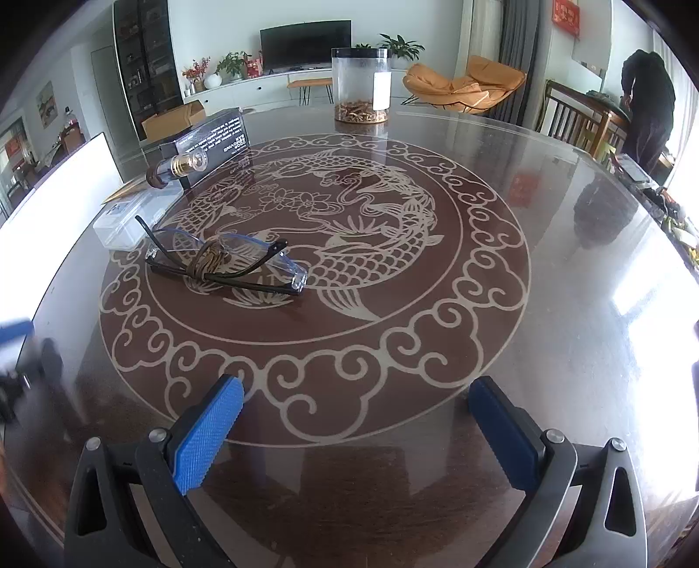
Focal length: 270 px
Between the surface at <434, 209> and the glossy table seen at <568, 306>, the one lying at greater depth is the surface at <434, 209>.
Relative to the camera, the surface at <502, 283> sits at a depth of 14.9 centimetres.
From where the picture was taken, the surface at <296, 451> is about 9.7 centimetres away.
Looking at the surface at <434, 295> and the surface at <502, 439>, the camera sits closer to the surface at <502, 439>.
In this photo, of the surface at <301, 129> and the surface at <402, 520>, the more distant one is the surface at <301, 129>.
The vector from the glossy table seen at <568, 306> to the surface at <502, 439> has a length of 11.9 centimetres.
